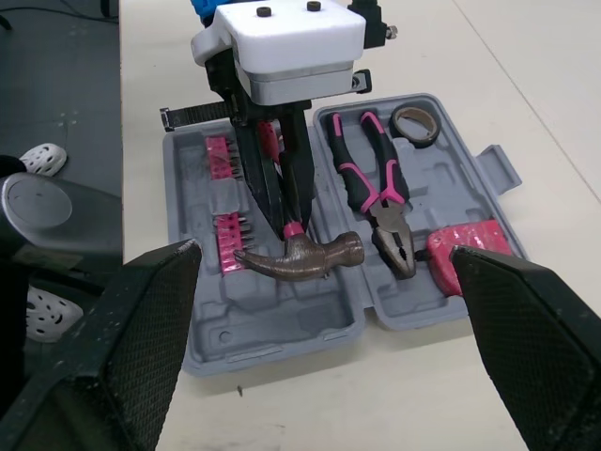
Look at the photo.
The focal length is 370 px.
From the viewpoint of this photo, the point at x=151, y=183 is 30 centimetres away.
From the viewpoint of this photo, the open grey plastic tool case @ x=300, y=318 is 25 centimetres away.
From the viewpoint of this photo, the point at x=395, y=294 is 26 centimetres away.
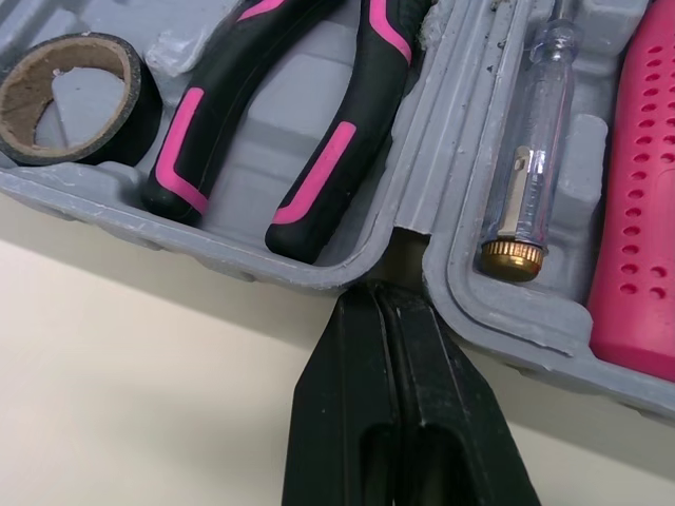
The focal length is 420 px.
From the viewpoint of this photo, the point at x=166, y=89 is 11 centimetres away.
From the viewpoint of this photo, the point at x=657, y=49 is 10 centimetres away.
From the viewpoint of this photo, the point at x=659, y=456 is 9 centimetres away.
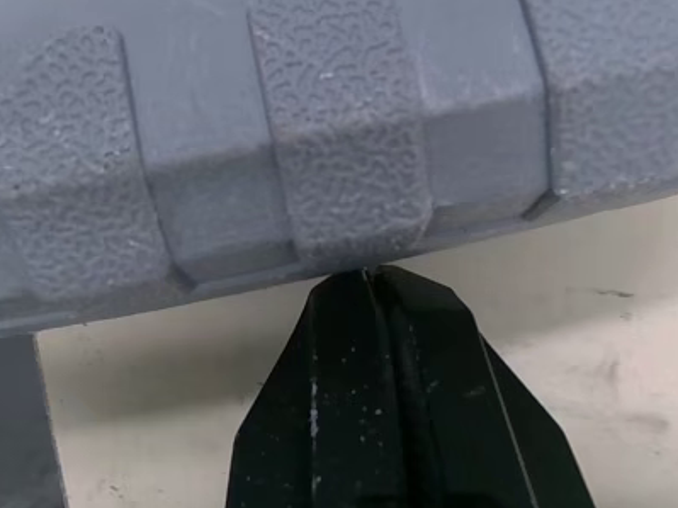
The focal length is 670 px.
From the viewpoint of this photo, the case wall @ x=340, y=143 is 6 centimetres away.
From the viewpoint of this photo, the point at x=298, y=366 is 7 centimetres away.
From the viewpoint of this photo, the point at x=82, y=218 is 6 centimetres away.
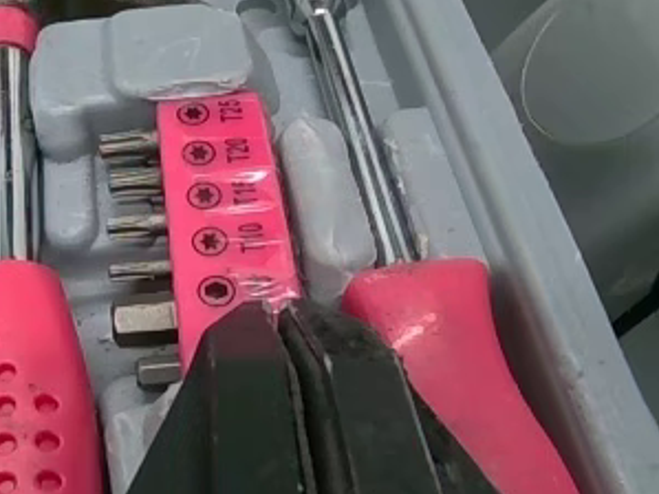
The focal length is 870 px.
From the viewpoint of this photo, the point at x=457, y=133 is 13 centimetres away.
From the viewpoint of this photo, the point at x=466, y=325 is 10 centimetres away.
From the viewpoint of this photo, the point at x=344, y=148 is 13 centimetres away.
